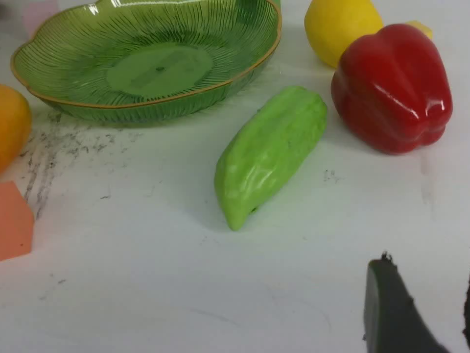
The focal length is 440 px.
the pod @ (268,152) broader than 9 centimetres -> No
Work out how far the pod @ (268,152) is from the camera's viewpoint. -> 27.6 centimetres
